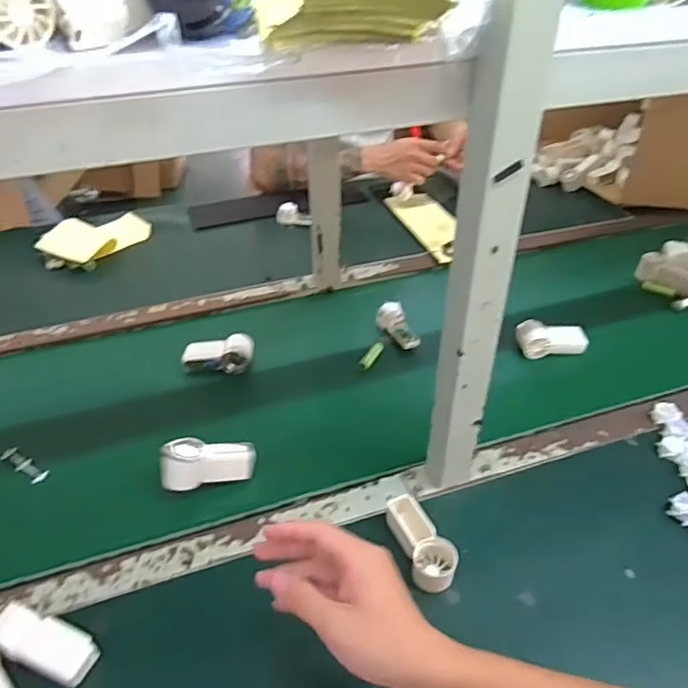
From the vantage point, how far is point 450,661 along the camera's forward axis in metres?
0.376

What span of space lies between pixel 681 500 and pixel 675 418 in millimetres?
129

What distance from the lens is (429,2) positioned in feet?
1.158

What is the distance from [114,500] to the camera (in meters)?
0.723

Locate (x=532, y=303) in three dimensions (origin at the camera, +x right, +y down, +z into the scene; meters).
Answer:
(0.375, -0.081, 1.151)

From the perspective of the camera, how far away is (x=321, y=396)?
0.863m

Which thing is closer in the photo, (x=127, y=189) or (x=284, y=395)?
(x=284, y=395)

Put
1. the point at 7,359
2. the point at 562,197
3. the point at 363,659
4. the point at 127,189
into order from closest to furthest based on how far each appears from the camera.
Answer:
the point at 363,659 < the point at 7,359 < the point at 562,197 < the point at 127,189

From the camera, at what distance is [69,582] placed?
558 millimetres

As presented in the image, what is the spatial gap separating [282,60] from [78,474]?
56.3 centimetres

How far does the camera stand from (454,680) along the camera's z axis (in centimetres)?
37.0

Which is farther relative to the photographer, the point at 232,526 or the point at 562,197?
the point at 562,197

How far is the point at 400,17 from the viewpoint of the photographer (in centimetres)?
35.4

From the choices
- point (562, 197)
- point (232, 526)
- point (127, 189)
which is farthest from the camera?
point (127, 189)

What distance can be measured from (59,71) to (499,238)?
32.5 cm

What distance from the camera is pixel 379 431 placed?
2.869ft

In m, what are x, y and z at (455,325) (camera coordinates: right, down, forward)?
(0.100, -0.017, 0.519)

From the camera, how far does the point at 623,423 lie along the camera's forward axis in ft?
2.361

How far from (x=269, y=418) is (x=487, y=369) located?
39.6 cm

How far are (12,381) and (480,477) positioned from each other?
2.113 feet

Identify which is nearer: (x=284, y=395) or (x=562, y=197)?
(x=284, y=395)

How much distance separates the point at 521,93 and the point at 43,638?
0.572m

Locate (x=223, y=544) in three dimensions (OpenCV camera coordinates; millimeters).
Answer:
(-122, 204, 590)
